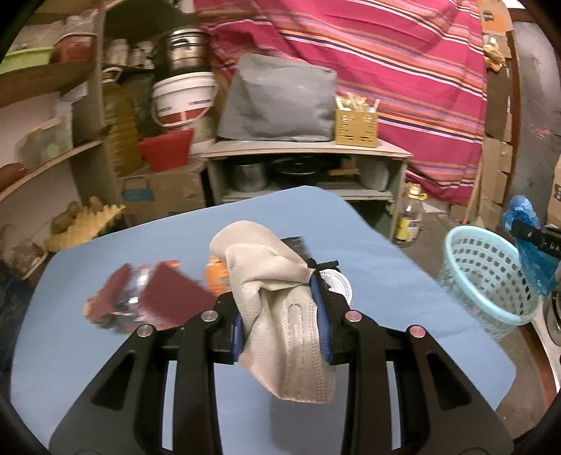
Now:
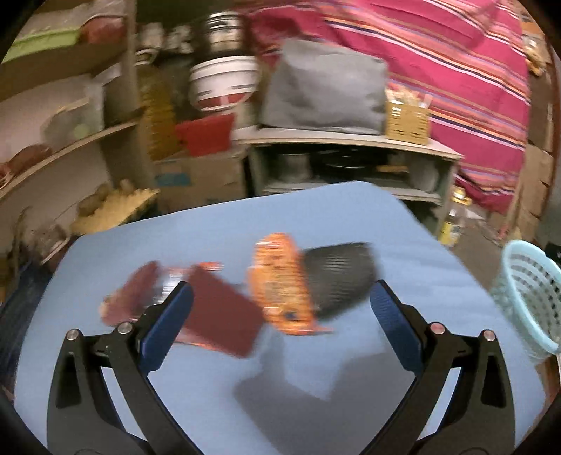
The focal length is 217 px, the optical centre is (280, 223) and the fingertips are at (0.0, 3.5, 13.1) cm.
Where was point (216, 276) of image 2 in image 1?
[177, 271]
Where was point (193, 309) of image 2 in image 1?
[160, 299]
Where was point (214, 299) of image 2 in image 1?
[177, 288]
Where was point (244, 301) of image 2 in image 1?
[203, 292]
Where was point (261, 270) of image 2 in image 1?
[217, 267]
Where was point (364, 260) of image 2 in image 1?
[299, 251]
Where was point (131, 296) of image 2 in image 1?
[111, 294]
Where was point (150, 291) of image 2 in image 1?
[127, 288]
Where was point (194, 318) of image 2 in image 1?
[161, 306]
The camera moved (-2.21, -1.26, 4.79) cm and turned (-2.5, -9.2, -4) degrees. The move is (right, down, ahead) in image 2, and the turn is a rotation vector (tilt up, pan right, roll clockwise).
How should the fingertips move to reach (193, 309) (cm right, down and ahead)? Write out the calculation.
In image 1: (160, 299)
Lens distortion: large, but it has little effect on this depth
Corrected for the turn = (160, 299) rotated by (2.5, 9.2, 4) degrees = (199, 277)
Shift in y = 277 - 309 = -32 px
Pixels from centre = 277 - 223 = 54 px
Depth = (focal length * move down - pixels from centre * move ahead) / shift = (217 * (-1.26) - 54 * 4.79) / (-32) = (-273.42 - 258.66) / (-32) = -532.08 / (-32) = 16.6 cm
Right of the camera: about -7.5 cm
Down from the camera: about 7.5 cm
From the fingertips = (right, down, depth) - fingertips = (-7.5, 7.5, 16.6) - (0.0, 3.5, 13.1) = (-7.5, 4.0, 3.5) cm
Between the fingers? no
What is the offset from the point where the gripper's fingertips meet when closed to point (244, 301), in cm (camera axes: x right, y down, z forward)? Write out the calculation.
In image 1: (203, 292)
Lens distortion: small
Corrected for the turn = (203, 292) rotated by (2.5, 9.2, 4) degrees = (237, 275)
Shift in y = 275 - 301 = -26 px
Pixels from centre = 275 - 223 = 52 px
Depth = (focal length * move down - pixels from centre * move ahead) / shift = (217 * (-1.26) - 52 * 4.79) / (-26) = (-273.42 - 249.08) / (-26) = -522.5 / (-26) = 20.1 cm
Right of the camera: about -3.6 cm
Down from the camera: about 7.7 cm
From the fingertips = (right, down, depth) - fingertips = (-3.6, 7.7, 20.1) - (0.0, 3.5, 13.1) = (-3.6, 4.2, 7.0) cm
Between the fingers? no
